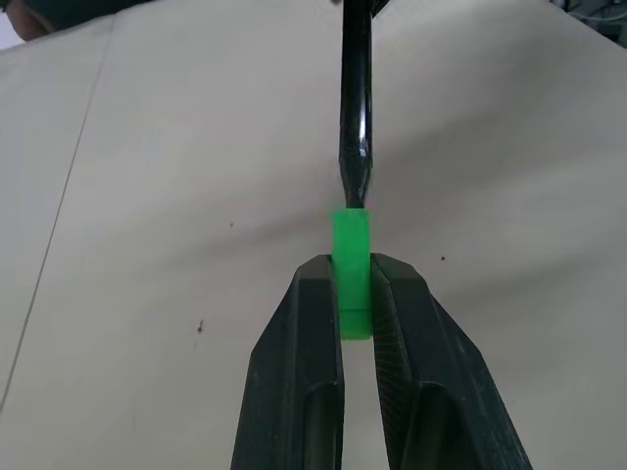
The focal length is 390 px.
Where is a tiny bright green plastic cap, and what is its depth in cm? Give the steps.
Position in the image: (353, 263)
Edges: (350, 208), (352, 339)
Span in the image = sqrt((352 - 350)**2 + (339 - 208)**2) = 131 px
Physical span ~ 3.3 cm
Depth = focal length * physical span / span in the image = 390 * 3.3 / 131 = 9.8 cm
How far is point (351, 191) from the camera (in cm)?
10.6
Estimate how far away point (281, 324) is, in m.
0.070
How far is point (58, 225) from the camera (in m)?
0.262
